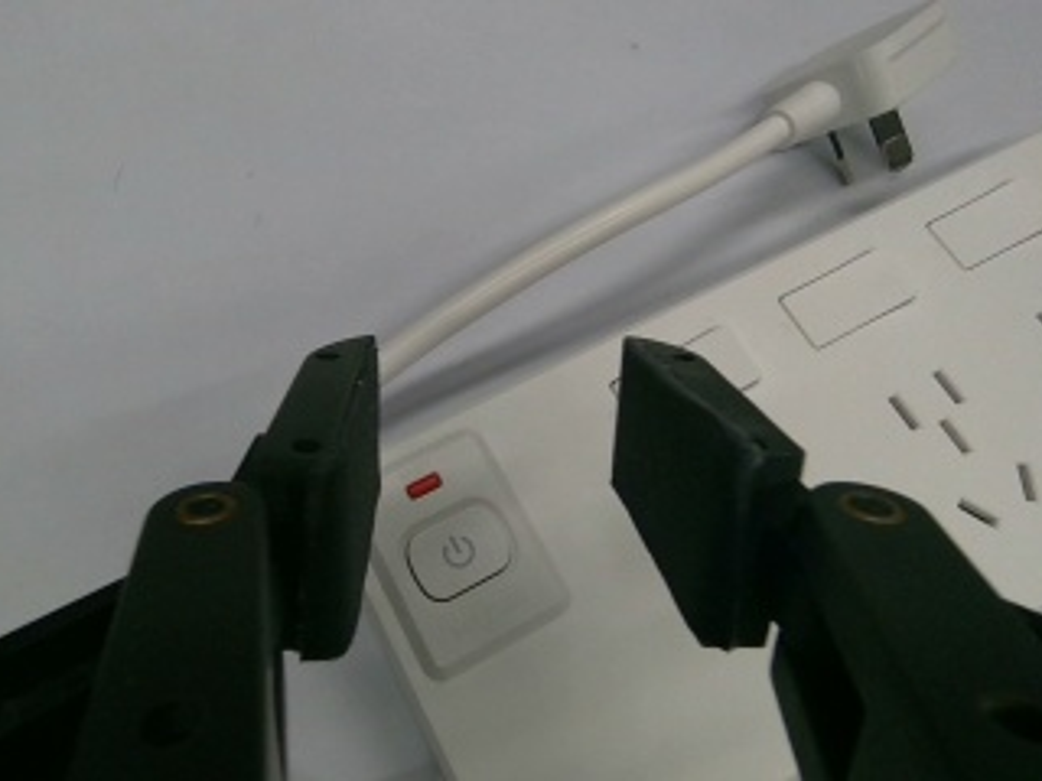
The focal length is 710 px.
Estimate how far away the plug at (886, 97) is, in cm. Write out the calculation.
Actual size: about 4.0 cm
Endpoints: (797, 142), (942, 69)
Size in pixels = sqrt((942 - 797)^2 + (142 - 69)^2) = 162 px
Distance from the camera = focal length * actual size / size in pixels = 710 * 4.0 / 162 = 17.5 cm
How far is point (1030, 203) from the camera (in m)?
0.16
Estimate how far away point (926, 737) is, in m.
0.05
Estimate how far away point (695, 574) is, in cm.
8.7
